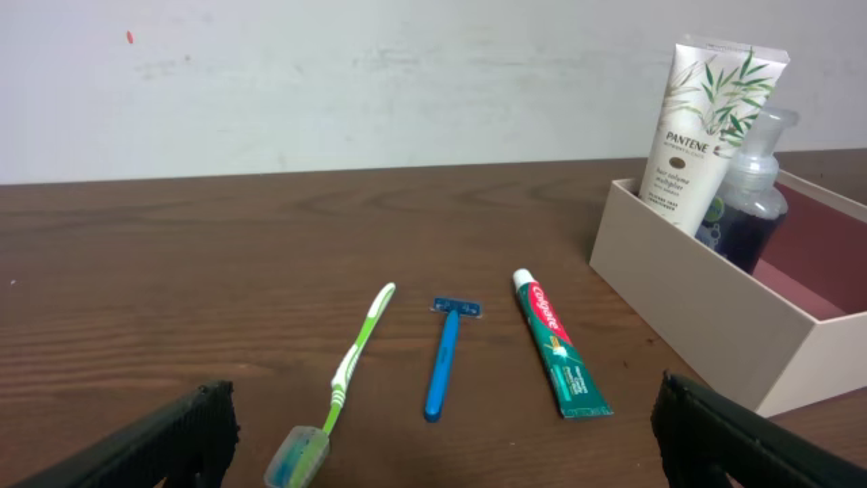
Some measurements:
If a vertical line through the gripper splits the frame and I delete the piece holding the white tube, is it the left or right piece that gets deleted?
=> Right.
After giving the photo a quarter turn to the left, is the gripper above or below the white tube?
=> Below.
